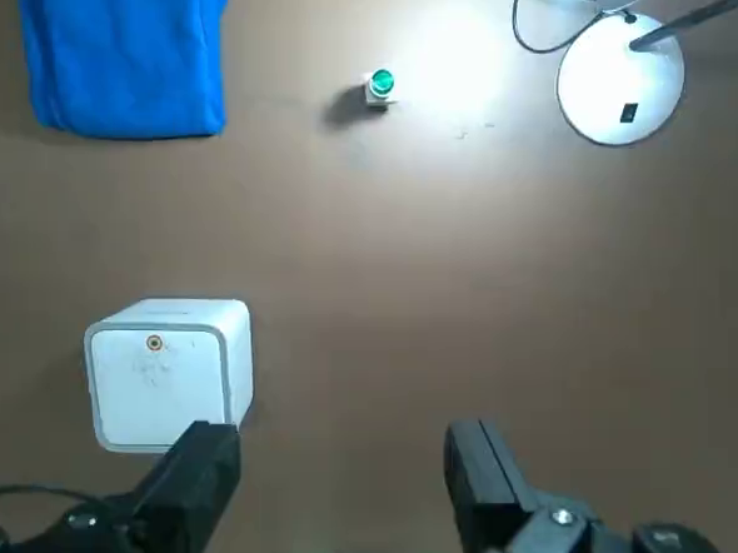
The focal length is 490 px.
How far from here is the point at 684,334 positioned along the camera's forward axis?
61.1 centimetres

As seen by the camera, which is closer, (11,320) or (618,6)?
(618,6)

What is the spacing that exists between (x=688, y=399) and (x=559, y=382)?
0.177 meters

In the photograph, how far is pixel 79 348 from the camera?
2.051 ft

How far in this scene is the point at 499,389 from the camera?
63.0cm

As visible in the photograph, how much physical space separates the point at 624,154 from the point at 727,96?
12.9cm

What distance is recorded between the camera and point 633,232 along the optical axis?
0.583 meters

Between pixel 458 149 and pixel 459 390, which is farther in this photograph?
pixel 459 390

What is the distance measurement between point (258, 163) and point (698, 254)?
549 mm

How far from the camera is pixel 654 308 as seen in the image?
604 mm

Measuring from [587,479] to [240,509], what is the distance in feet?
1.586

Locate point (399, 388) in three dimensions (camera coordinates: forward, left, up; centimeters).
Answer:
(63.1, -4.0, -14.6)

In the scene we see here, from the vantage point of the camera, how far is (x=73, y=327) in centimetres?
61.9

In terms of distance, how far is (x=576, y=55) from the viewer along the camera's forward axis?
53.3cm

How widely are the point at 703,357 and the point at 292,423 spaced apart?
546 mm

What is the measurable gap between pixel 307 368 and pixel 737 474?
2.000 feet

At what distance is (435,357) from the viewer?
24.47 inches

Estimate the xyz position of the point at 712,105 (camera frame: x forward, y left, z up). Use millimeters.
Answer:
(550, -398, 198)

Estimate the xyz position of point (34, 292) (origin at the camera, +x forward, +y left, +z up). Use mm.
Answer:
(609, 420, -20)

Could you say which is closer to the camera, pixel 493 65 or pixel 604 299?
pixel 493 65

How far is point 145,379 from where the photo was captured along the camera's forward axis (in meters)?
0.503
